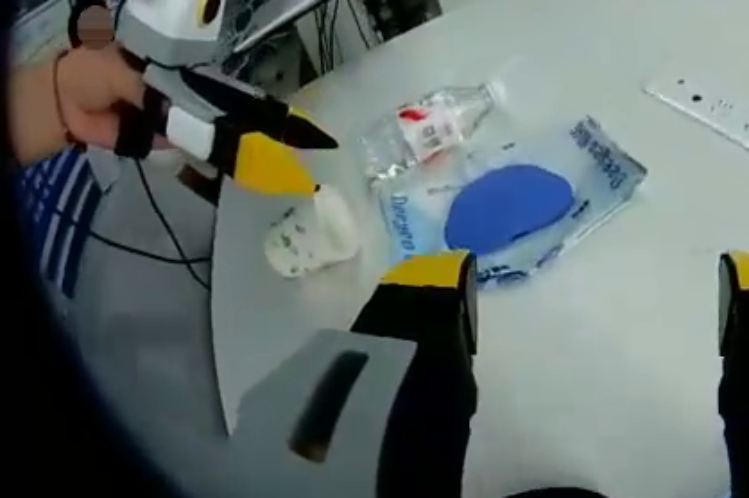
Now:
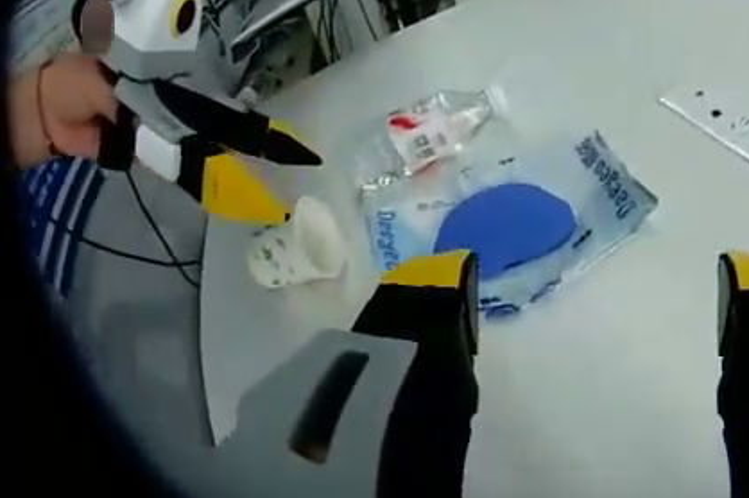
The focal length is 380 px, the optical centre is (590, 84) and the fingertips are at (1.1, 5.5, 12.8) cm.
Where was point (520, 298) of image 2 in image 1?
[527, 264]
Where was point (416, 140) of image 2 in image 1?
[424, 130]
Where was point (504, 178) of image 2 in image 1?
[506, 161]
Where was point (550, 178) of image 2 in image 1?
[549, 158]
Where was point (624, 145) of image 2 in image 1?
[614, 126]
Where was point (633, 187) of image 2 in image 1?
[624, 161]
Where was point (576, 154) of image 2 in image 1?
[570, 137]
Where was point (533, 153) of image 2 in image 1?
[531, 138]
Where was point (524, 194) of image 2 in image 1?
[525, 174]
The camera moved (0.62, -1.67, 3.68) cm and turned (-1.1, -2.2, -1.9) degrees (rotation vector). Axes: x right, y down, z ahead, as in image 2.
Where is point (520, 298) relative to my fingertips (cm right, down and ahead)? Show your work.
Same point in image 1: (527, 264)
Lens distortion: too large to triangulate
Depth ≈ 21.5 cm
Right of the camera ≈ -4.6 cm
Down from the camera ≈ 13.9 cm
Offset = (right, down, depth) - fingertips = (-4.6, 13.9, 21.5) - (1.1, 5.5, 12.8) = (-5.7, 8.4, 8.7) cm
Between the fingers? no
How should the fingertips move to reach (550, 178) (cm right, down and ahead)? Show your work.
Same point in image 1: (549, 158)
Lens distortion: small
Without the rotation = (549, 158) rotated by (1.1, 2.2, 1.9) degrees = (562, 149)
Shift in y = 149 - 178 = -29 px
Pixels from centre = 149 - 84 = 65 px
Depth = (focal length × move down - pixels from centre × move ahead) / shift = (380 × (-1.67) - 65 × 3.68) / (-29) = (-634.6 - 239.2) / (-29) = -873.8 / (-29) = 30.1 cm
Right of the camera ≈ -3.2 cm
Down from the camera ≈ 7.7 cm
Offset = (right, down, depth) - fingertips = (-3.2, 7.7, 30.1) - (1.1, 5.5, 12.8) = (-4.3, 2.2, 17.3) cm
Between the fingers? no
